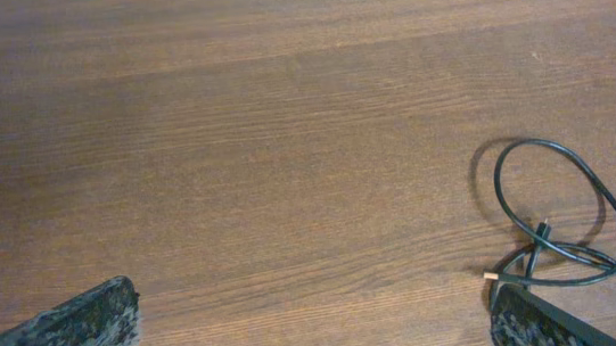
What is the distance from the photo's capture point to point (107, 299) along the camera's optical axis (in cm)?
8.3

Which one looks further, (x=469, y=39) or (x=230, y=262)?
(x=469, y=39)

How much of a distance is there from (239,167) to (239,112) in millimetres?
67

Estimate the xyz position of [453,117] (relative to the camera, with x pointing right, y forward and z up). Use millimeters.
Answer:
(164, 409, 62)

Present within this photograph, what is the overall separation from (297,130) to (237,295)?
180 mm

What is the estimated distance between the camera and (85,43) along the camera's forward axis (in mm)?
451

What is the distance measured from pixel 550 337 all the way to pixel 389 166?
322mm

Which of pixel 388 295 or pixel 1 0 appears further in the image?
pixel 1 0

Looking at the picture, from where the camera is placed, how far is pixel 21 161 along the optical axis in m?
0.403

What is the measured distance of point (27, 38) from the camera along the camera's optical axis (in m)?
0.456

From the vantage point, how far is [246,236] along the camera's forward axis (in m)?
0.370

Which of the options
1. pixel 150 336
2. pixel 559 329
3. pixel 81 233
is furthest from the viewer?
pixel 81 233

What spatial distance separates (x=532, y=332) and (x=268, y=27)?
44.2 cm

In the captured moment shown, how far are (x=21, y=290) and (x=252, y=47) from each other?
1.129ft

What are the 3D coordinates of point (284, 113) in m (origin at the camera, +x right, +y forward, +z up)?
(-0.026, 0.415, 0.067)

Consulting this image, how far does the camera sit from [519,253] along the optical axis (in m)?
0.357

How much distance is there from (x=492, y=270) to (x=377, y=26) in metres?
0.308

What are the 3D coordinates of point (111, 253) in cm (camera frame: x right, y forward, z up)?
(-19.2, 36.8, -7.8)

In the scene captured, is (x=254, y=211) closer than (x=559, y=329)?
No

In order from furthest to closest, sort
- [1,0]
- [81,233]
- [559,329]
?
1. [1,0]
2. [81,233]
3. [559,329]

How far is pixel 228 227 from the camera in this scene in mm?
374

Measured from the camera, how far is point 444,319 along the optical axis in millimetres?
340

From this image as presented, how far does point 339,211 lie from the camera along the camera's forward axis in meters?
0.377
